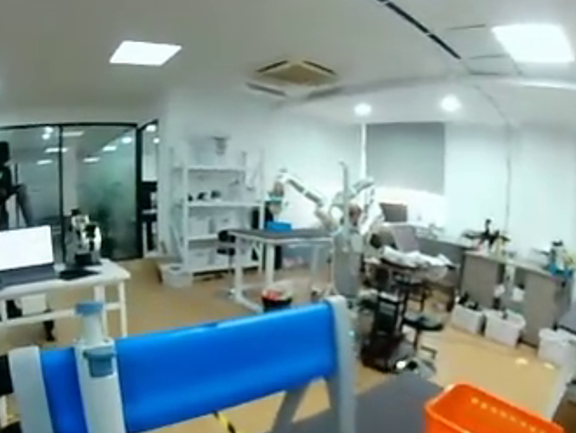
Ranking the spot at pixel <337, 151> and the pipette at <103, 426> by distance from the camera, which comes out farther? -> spot at pixel <337, 151>
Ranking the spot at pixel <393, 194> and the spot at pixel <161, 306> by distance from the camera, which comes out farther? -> spot at pixel <393, 194>
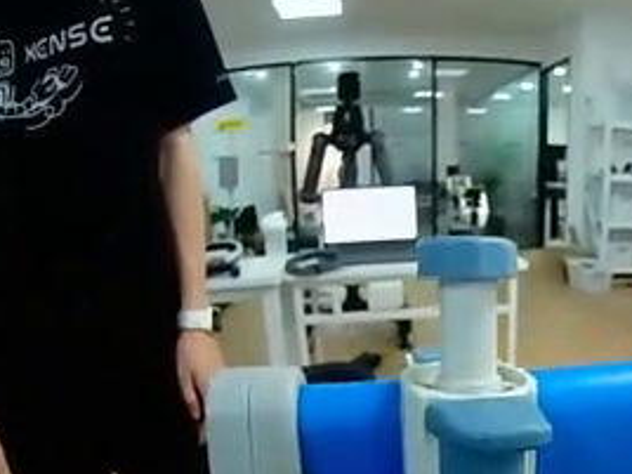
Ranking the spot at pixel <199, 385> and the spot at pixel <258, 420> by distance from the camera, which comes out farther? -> spot at pixel <199, 385>
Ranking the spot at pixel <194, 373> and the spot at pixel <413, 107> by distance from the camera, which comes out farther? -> spot at pixel <413, 107>
